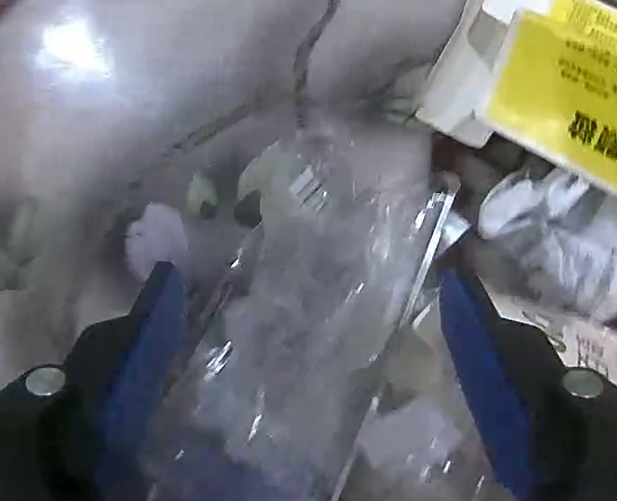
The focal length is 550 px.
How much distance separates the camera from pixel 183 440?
7.01 inches

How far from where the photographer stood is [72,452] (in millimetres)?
70

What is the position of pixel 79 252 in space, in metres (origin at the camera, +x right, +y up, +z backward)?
(-0.085, -0.003, -0.194)

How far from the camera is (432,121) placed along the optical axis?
20.9cm

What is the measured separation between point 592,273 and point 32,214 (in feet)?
0.656

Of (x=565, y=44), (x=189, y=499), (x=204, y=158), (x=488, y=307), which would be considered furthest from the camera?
(x=204, y=158)

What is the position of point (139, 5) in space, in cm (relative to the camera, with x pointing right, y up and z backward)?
(-7.8, 10.8, -22.4)

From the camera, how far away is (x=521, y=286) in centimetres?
19.0

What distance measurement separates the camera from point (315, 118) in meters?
0.210

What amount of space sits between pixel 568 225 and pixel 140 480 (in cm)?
16.2

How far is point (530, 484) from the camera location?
0.222 feet

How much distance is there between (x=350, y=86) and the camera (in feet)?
0.703

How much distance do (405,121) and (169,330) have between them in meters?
0.139

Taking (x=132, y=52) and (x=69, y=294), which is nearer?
(x=69, y=294)

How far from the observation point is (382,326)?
19.0cm

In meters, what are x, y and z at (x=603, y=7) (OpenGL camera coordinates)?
(0.110, 0.085, -0.168)

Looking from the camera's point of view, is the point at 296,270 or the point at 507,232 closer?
the point at 507,232

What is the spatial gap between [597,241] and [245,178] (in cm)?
12.5

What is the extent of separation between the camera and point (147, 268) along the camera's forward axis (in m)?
0.193

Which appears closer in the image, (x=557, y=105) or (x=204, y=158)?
(x=557, y=105)

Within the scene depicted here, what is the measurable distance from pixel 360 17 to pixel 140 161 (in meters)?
0.113

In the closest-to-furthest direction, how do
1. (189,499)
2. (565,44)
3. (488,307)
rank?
1. (488,307)
2. (565,44)
3. (189,499)

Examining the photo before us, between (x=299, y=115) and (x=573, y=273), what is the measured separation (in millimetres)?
118
